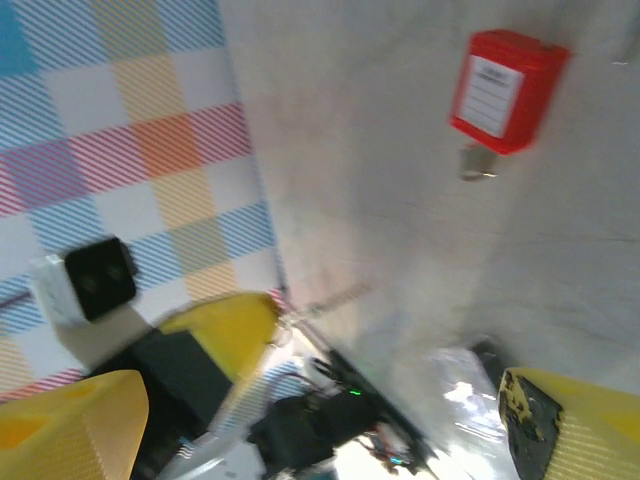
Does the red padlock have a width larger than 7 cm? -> no
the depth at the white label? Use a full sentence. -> The photo places the white label at a depth of 17.5 cm.
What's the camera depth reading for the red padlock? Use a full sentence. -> In camera coordinates, the red padlock has a depth of 16.5 cm.
